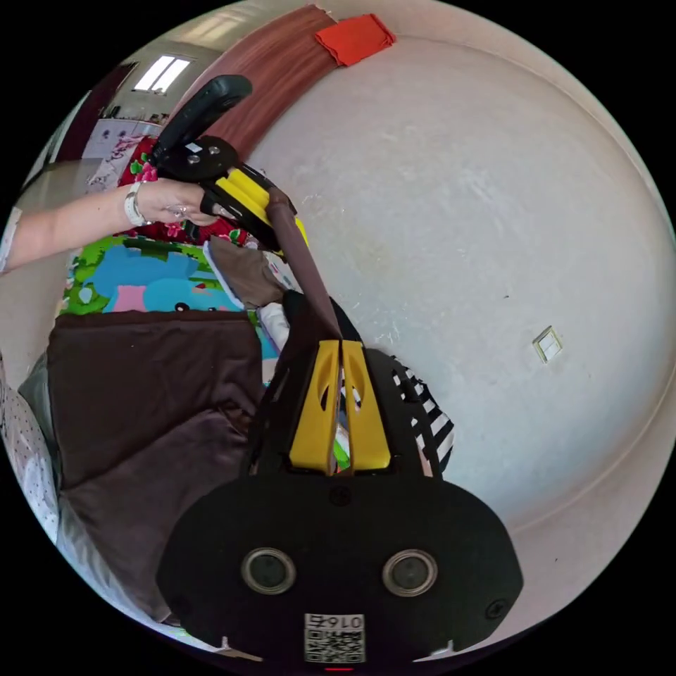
Question: Please tell me the depth of the surface at (238, 367) as seen from the camera.
Answer: approx. 58.7 cm

Question: Please tell me the depth of the surface at (360, 187) as seen from the camera.
Answer: approx. 88.5 cm

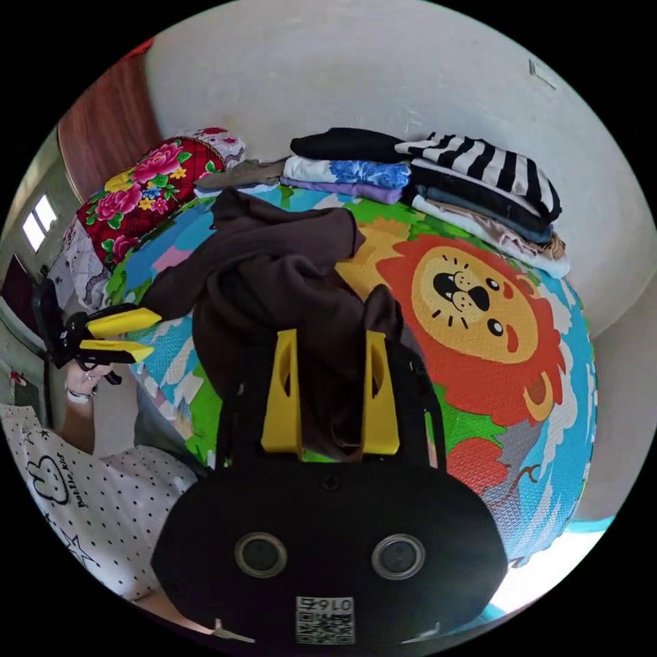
Question: Please tell me the depth of the surface at (467, 239) as seen from the camera.
Answer: approx. 42.7 cm

Question: Please tell me the depth of the surface at (374, 204) as seen from the camera.
Answer: approx. 51.3 cm

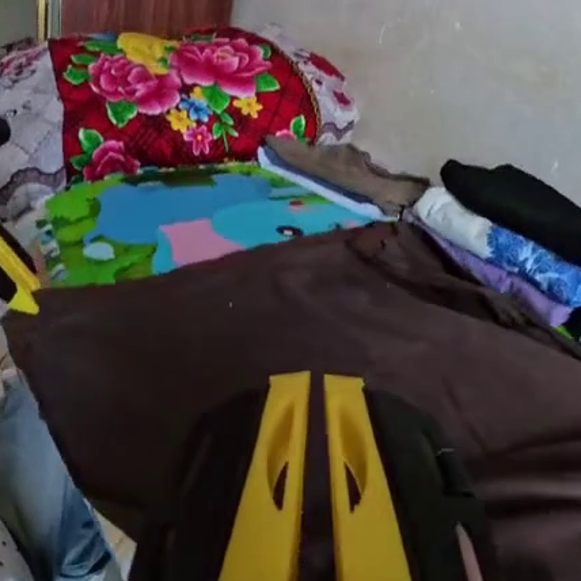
Question: Please tell me the depth of the surface at (68, 521) as seen from the camera.
Answer: approx. 52.5 cm

Question: Please tell me the depth of the surface at (447, 258) as seen from the camera.
Answer: approx. 72.4 cm

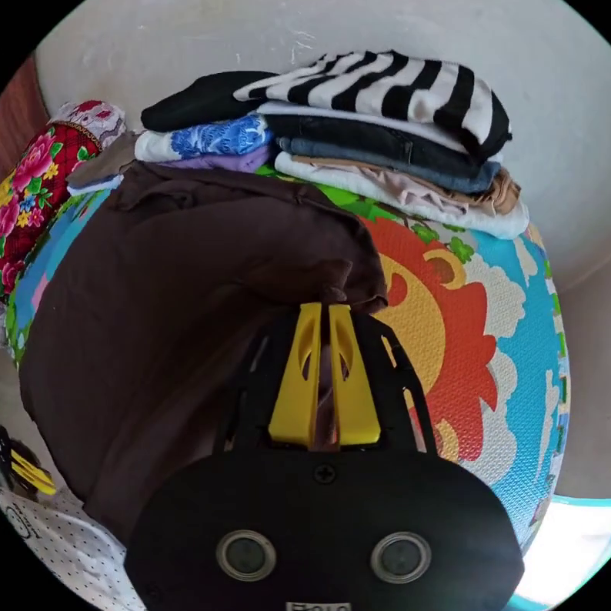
Question: Please tell me the depth of the surface at (430, 346) as seen from the camera.
Answer: approx. 26.3 cm

Question: Please tell me the depth of the surface at (247, 222) as seen from the camera.
Answer: approx. 33.1 cm

